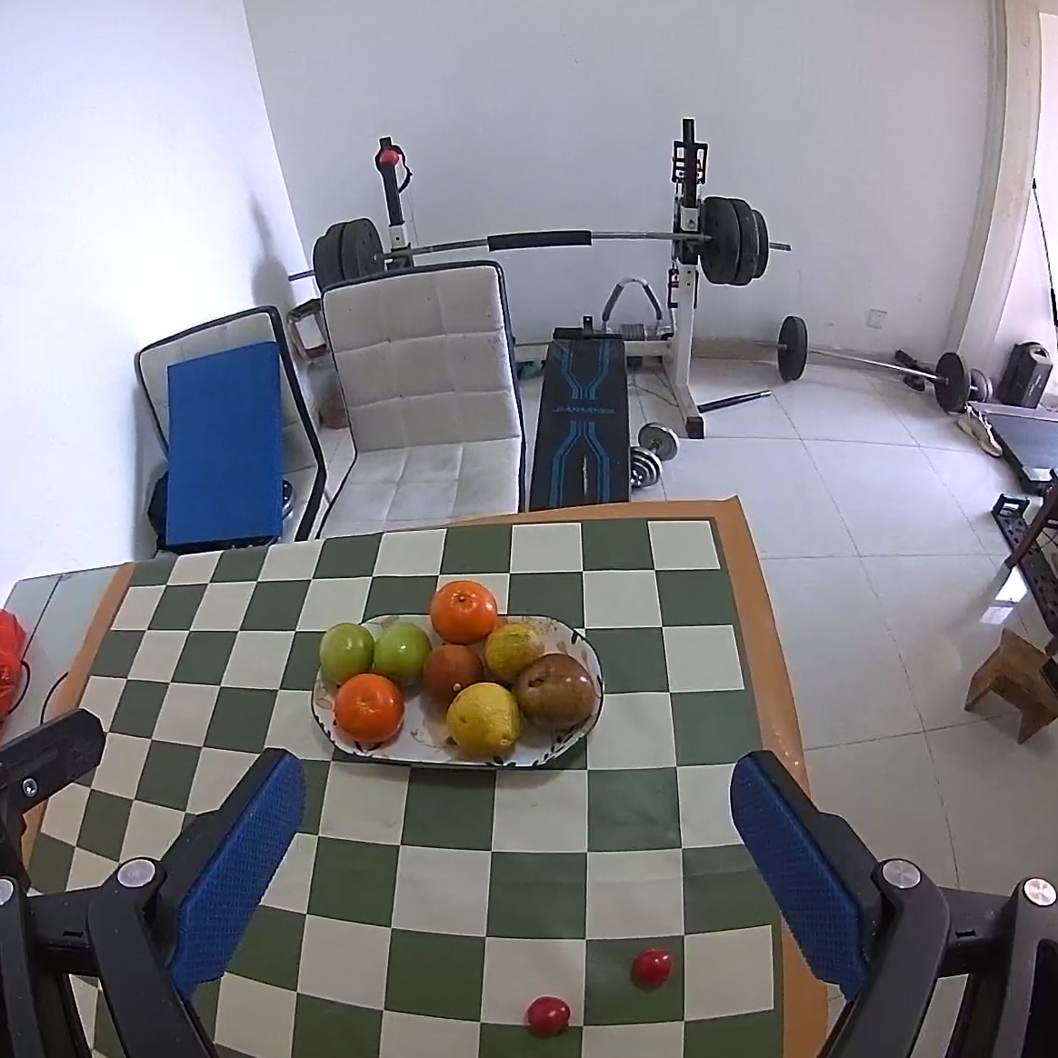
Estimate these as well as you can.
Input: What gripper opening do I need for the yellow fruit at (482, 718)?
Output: approximately 5.8 centimetres
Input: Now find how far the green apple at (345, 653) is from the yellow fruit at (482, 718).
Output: approximately 15.0 centimetres
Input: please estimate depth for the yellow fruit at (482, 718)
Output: approximately 44.0 centimetres
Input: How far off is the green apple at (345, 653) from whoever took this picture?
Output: approximately 49.9 centimetres
